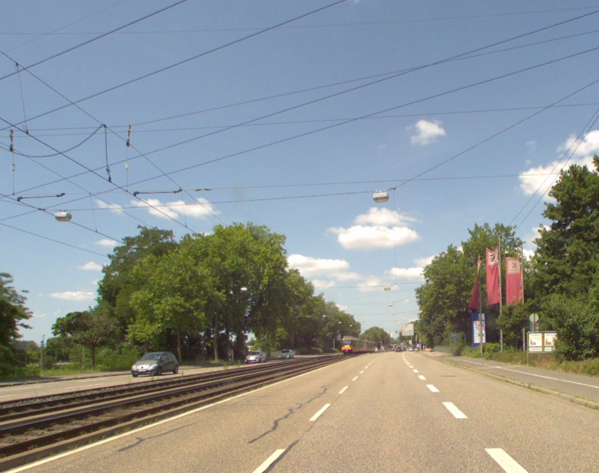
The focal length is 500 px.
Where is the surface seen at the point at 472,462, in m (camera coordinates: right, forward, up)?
(2.17, 5.61, -2.77)

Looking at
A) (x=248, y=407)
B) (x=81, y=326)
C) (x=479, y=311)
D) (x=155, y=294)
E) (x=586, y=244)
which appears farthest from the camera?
(x=479, y=311)

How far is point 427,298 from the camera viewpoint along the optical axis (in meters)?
53.1

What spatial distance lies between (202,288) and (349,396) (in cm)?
4226

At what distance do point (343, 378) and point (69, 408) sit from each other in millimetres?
11470

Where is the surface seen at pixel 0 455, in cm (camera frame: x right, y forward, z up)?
(-450, 787, -331)

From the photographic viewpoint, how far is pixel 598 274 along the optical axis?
23.7 meters

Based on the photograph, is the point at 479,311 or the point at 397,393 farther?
the point at 479,311

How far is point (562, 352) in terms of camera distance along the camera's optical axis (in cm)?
2135

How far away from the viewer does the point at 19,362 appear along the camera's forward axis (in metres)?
53.9

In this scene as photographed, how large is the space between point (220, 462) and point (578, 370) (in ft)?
58.7

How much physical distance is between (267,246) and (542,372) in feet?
180

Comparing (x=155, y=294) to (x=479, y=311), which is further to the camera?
(x=479, y=311)

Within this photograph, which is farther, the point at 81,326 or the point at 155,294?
the point at 155,294

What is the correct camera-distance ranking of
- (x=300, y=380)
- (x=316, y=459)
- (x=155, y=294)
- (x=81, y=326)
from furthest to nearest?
(x=155, y=294), (x=81, y=326), (x=300, y=380), (x=316, y=459)

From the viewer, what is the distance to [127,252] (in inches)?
2545

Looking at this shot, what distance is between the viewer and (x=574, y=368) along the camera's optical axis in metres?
19.0

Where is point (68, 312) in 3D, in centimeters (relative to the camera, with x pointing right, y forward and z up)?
(-1808, 4282, -634)

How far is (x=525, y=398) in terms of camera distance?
40.3 ft

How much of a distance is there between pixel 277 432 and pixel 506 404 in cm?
599

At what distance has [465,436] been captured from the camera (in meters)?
7.21

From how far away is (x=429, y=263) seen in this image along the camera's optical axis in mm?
56889

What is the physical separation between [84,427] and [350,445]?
18.9 feet
